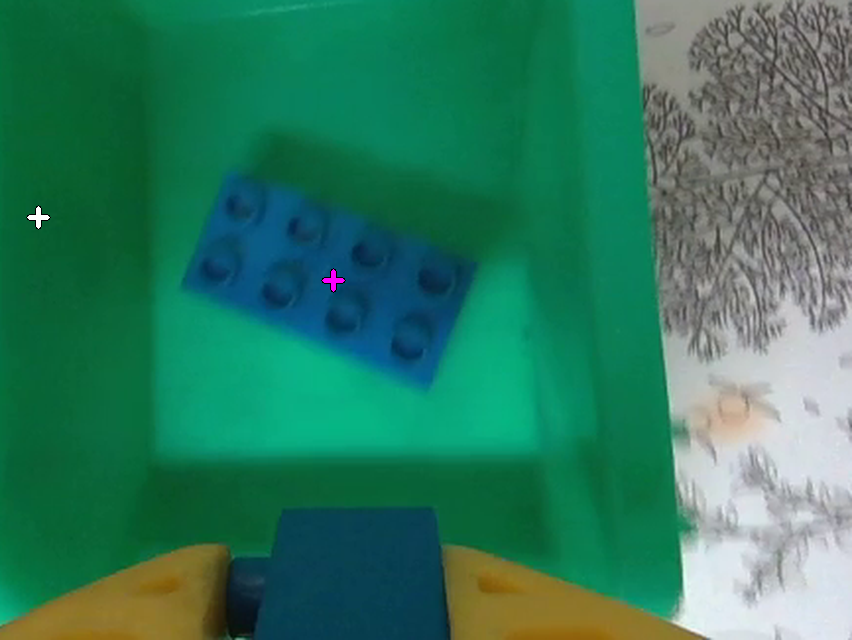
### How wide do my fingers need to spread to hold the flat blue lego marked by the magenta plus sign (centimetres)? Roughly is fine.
3

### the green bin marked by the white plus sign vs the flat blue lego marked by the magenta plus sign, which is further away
flat blue lego

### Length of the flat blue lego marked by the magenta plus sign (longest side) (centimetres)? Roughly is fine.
6

